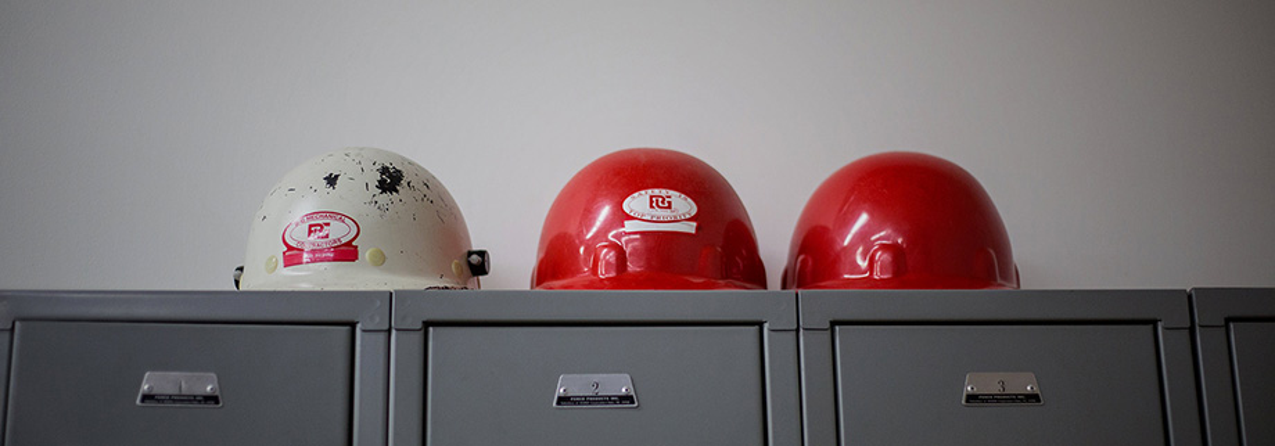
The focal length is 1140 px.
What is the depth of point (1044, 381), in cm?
102.7
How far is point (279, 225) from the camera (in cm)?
109.9
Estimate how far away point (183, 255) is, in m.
1.351
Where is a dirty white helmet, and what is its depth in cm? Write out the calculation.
Location: (361, 227)
Edge pixels: (250, 230), (466, 230)
Apparent size = 466 - 250 = 216 px
True size ≈ 20.9 cm
Distance from the camera = focal length × true size / apparent size = 1140 × 20.9 / 216 = 110.3 cm
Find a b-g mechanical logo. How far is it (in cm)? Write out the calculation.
Location: (660, 212)
Edge pixels: (624, 209), (695, 213)
Apparent size = √((695 - 624)² + (213 - 209)²) = 71 px
True size ≈ 6.8 cm
Distance from the camera = focal length × true size / apparent size = 1140 × 6.8 / 71 = 109.2 cm
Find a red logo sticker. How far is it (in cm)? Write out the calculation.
Location: (320, 238)
Edge pixels: (284, 244), (358, 233)
Apparent size = √((358 - 284)² + (244 - 233)²) = 75 px
True size ≈ 7.1 cm
Distance from the camera = focal length × true size / apparent size = 1140 × 7.1 / 75 = 107.9 cm
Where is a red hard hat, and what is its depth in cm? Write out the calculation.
Location: (901, 230)
Edge pixels: (796, 230), (1004, 230)
Apparent size = 1004 - 796 = 208 px
True size ≈ 20.5 cm
Distance from the camera = focal length × true size / apparent size = 1140 × 20.5 / 208 = 112.4 cm
